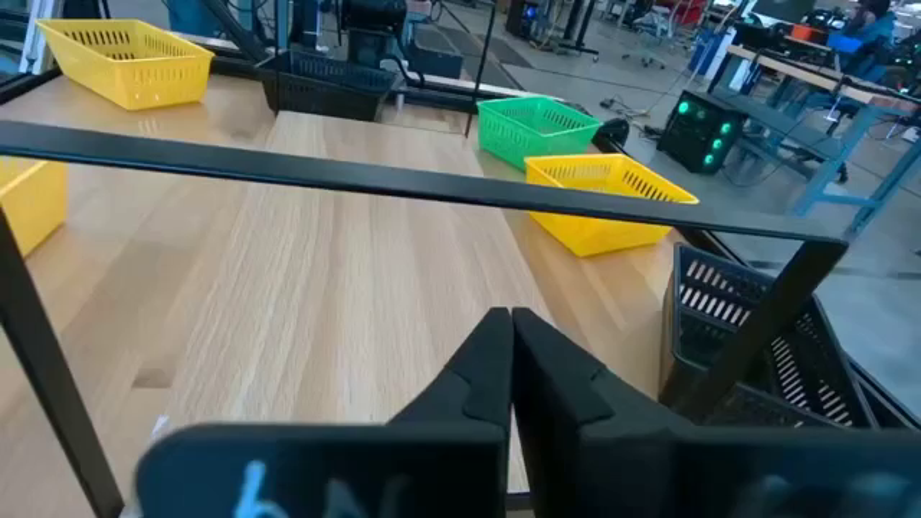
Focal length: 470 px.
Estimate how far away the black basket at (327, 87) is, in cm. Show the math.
Actual size: about 15.4 cm
Edges: (261, 79), (387, 92)
Size in pixels = sqrt((387 - 261)^2 + (92 - 79)^2) = 127 px
Distance from the camera = focal length * actual size / size in pixels = 470 * 15.4 / 127 = 57.0 cm
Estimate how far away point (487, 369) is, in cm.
7.5
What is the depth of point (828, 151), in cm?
291.3
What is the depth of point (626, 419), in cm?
6.0
